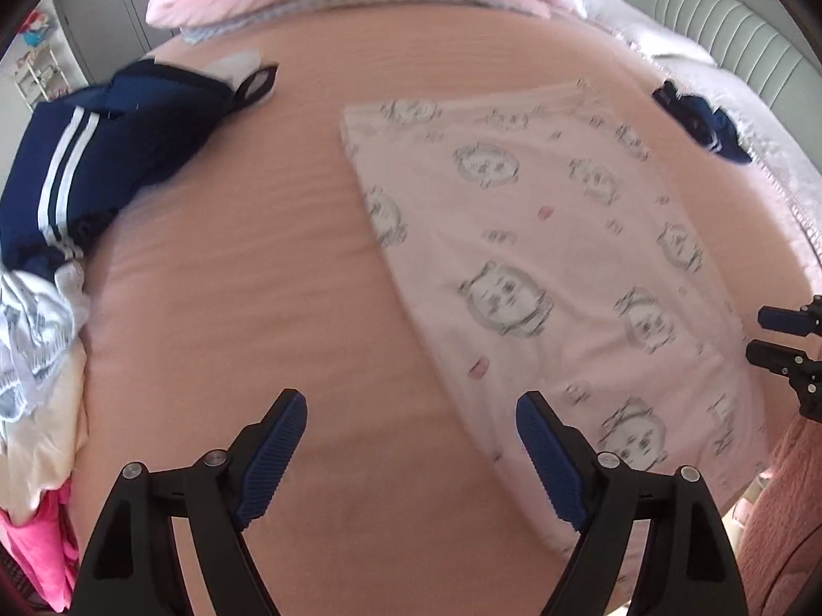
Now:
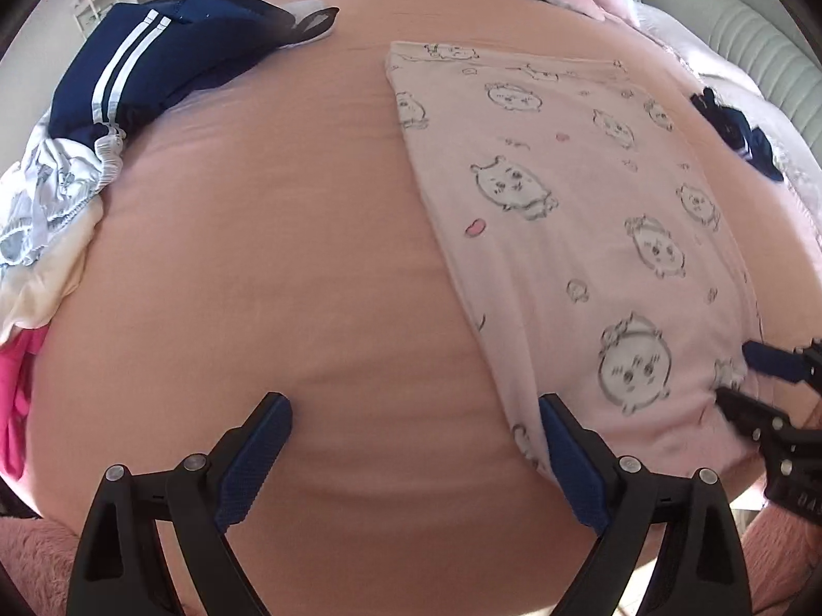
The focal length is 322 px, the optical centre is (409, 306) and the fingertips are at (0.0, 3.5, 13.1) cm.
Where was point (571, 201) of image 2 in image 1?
[563, 297]
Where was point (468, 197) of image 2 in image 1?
[464, 327]
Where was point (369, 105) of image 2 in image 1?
[335, 198]
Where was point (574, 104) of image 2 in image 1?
[549, 158]
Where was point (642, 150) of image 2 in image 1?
[622, 197]
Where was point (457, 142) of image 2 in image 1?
[440, 251]
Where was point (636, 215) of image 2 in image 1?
[625, 291]
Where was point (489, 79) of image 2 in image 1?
[458, 143]
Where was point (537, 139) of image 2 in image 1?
[520, 223]
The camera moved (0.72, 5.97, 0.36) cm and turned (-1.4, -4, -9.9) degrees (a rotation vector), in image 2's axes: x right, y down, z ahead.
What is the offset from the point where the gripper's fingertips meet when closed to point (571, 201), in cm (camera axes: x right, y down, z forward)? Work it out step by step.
In image 1: (563, 297)
Lens distortion: too large to triangulate
Depth ≈ 14.4 cm
Right of the camera ≈ 8.3 cm
Down from the camera ≈ -5.4 cm
From the fingertips = (right, down, depth) - fingertips = (8.3, -5.4, 14.4) - (0.0, 3.5, 13.1) = (8.3, -8.9, 1.3) cm
Would closing now pinch that exact spot? no
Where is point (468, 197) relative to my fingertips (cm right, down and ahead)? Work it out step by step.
In image 1: (464, 327)
Lens distortion: small
Corrected for the turn = (464, 327) rotated by (1.4, 4, 9.9) degrees = (483, 331)
Disparity in y = 331 - 197 = 134 px
Pixels from centre = 331 - 306 = 25 px
Depth = (focal length · move down - pixels from centre · move ahead) / disparity = (322 · 5.97 - 25 · 0.36) / 134 = (1922.34 - 9) / 134 = 1913.34 / 134 = 14.3 cm
Right of the camera ≈ 2.7 cm
Down from the camera ≈ -5.1 cm
From the fingertips = (right, down, depth) - fingertips = (2.7, -5.1, 14.3) - (0.0, 3.5, 13.1) = (2.7, -8.6, 1.2) cm
Would closing now pinch that exact spot? no
